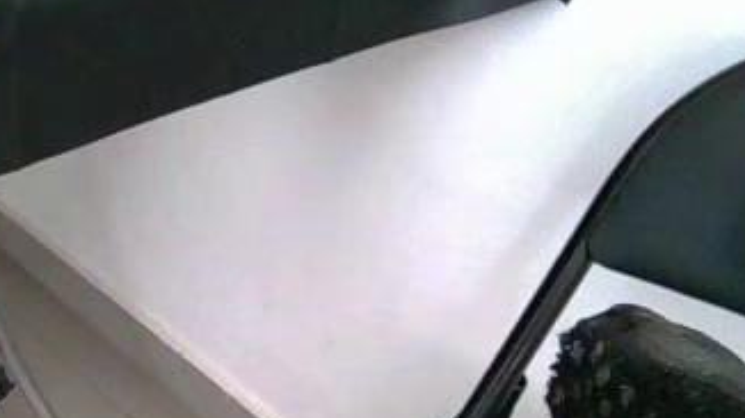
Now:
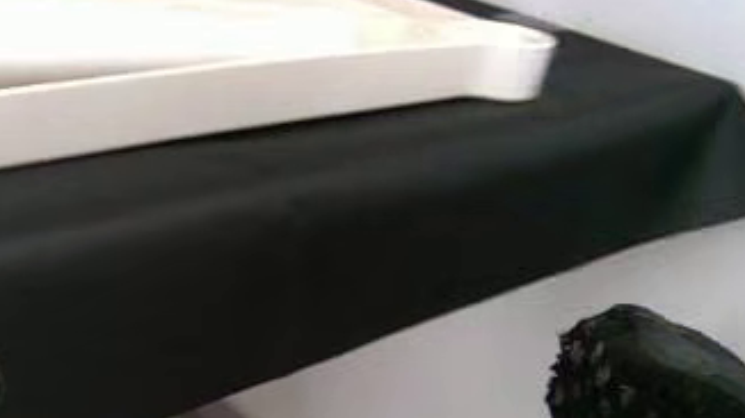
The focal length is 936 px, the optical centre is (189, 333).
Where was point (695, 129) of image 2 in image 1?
out of view
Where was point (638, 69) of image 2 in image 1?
out of view
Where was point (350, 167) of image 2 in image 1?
out of view
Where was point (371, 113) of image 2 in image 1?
out of view
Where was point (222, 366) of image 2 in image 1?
out of view
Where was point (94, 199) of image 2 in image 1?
out of view
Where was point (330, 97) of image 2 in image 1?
out of view
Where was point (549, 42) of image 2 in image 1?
out of view
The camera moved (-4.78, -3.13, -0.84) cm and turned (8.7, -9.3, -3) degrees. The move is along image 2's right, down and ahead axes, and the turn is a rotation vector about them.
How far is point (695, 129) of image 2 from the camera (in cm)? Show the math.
Match in image 1: out of view, so can't triangulate
Depth: about 59.7 cm
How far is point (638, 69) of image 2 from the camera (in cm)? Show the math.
Match in image 1: out of view, so can't triangulate
Depth: about 62.9 cm
